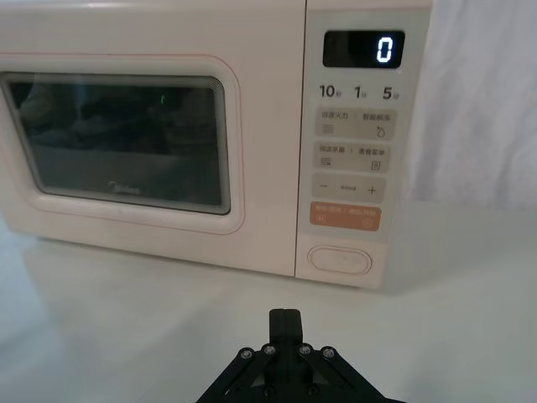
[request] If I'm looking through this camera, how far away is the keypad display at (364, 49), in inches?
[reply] 8.7 inches
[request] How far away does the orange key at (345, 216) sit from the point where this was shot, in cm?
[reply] 27.8 centimetres
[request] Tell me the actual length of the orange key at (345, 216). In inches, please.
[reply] 2.3 inches
